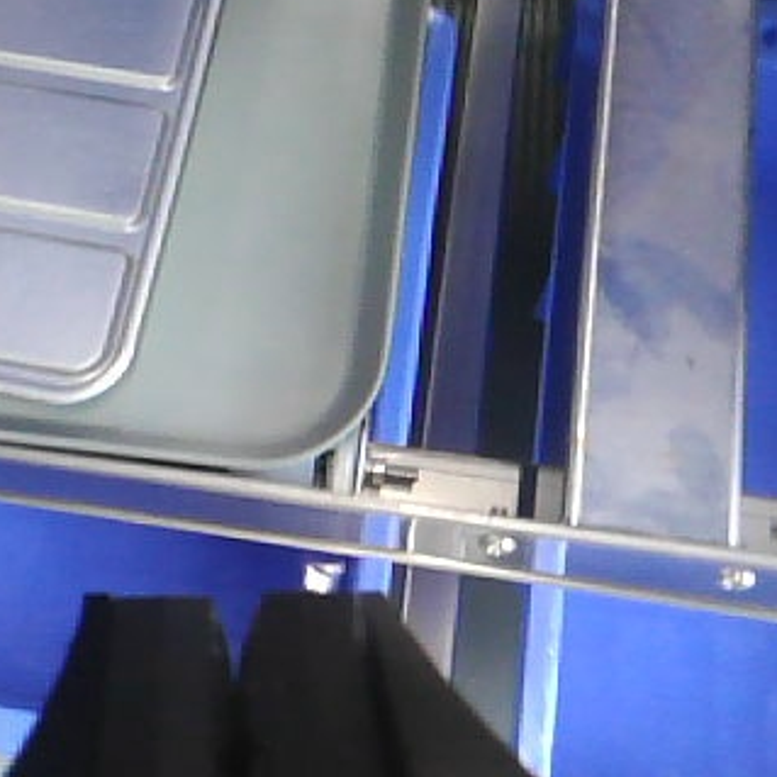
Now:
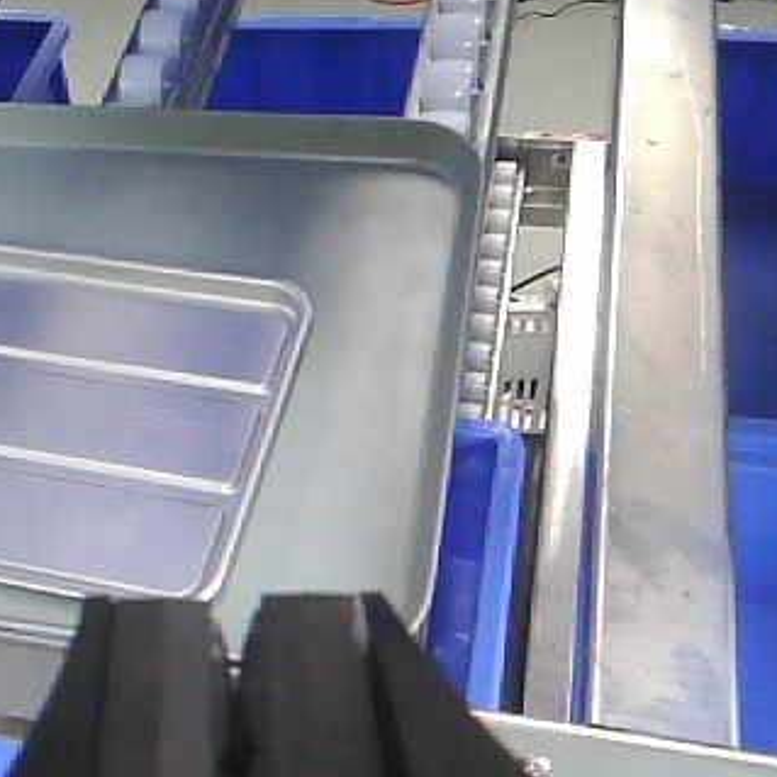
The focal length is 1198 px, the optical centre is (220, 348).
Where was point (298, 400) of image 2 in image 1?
[213, 96]
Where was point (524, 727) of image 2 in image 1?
[497, 539]
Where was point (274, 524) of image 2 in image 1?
[190, 274]
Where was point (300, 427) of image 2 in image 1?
[217, 137]
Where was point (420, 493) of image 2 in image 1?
[369, 229]
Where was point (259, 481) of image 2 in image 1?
[171, 212]
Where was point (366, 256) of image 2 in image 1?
out of view
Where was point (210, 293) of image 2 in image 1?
out of view
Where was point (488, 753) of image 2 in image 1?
on the gripper
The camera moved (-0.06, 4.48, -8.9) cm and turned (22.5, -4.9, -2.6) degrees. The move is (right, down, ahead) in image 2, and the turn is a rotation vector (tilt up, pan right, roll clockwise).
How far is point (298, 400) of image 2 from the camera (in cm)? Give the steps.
In image 1: (213, 96)
Lens distortion: small
With the camera's turn undone = (213, 96) rotated by (-22.5, 4.9, 2.6) degrees = (317, 575)
Disparity in y = 575 - 400 = 175 px
Pixels from centre = 575 - 348 = 227 px
Depth = (focal length * move down - pixels from centre * move ahead) / disparity = (1198 * 4.48 - 227 * (-8.9)) / 175 = (5367.04 - (-2020.3)) / 175 = 7387.34 / 175 = 42.2 cm
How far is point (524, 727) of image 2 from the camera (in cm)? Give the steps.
In image 1: (497, 539)
Lens distortion: small
With the camera's turn undone = (497, 539) rotated by (-22.5, 4.9, 2.6) degrees = (641, 1116)
Disparity in y = 1116 - 727 = 389 px
Pixels from centre = 1116 - 348 = 768 px
Depth = (focal length * move down - pixels from centre * move ahead) / disparity = (1198 * 4.48 - 768 * (-8.9)) / 389 = (5367.04 - (-6835.2)) / 389 = 12202.24 / 389 = 31.4 cm
